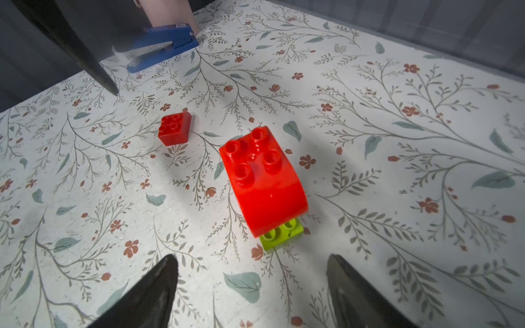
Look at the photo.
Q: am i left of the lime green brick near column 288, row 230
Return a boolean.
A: true
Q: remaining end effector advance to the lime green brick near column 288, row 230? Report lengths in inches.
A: 1.3 in
